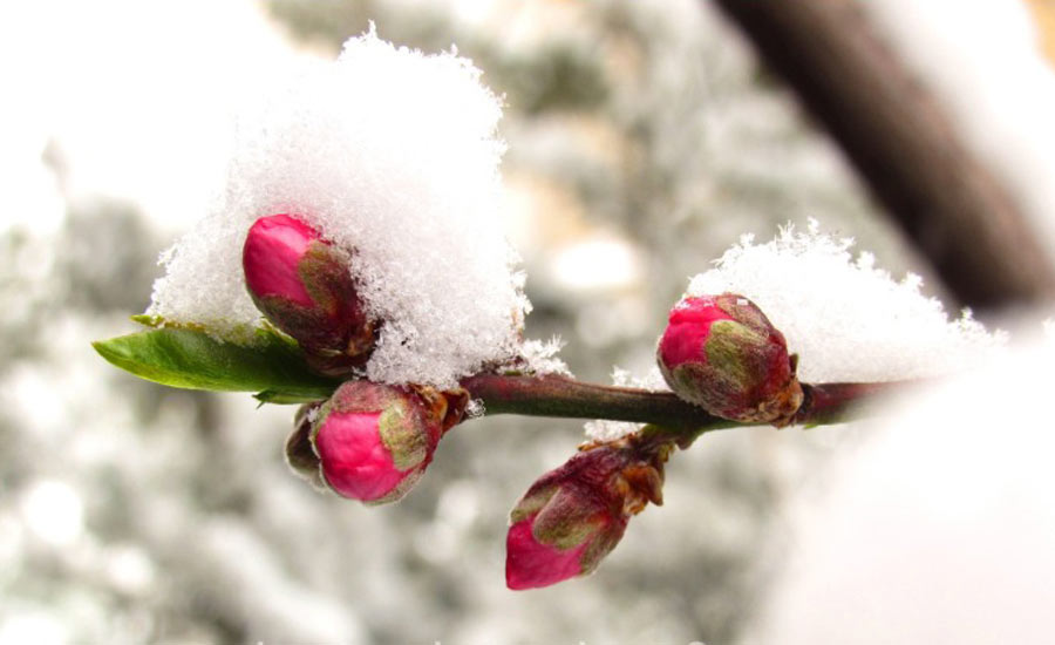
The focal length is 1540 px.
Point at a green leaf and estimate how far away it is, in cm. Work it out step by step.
Location: (218, 364)
Endpoints: (92, 345), (338, 382)
Span in the image = √((338 − 92)² + (382 − 345)²) = 249 px
Actual span ≈ 1.7 cm
Distance = focal length × actual span / span in the image = 1540 × 1.7 / 249 = 10.5 cm
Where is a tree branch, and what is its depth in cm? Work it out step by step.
Location: (652, 402)
Endpoints: (462, 385), (909, 385)
Span in the image = 909 − 462 = 447 px
Actual span ≈ 3.1 cm
Distance = focal length × actual span / span in the image = 1540 × 3.1 / 447 = 10.7 cm
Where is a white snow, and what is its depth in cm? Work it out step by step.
Location: (835, 316)
Endpoints: (617, 368), (1004, 337)
Span in the image = √((1004 − 617)² + (368 − 337)²) = 388 px
Actual span ≈ 3.0 cm
Distance = focal length × actual span / span in the image = 1540 × 3.0 / 388 = 11.9 cm
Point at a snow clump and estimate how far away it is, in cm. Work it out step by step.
Location: (376, 205)
Endpoints: (232, 167), (517, 258)
Span in the image = √((517 − 232)² + (258 − 167)²) = 299 px
Actual span ≈ 2.1 cm
Distance = focal length × actual span / span in the image = 1540 × 2.1 / 299 = 10.8 cm
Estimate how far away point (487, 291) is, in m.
0.109
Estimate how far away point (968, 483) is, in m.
0.096
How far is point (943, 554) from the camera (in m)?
0.096
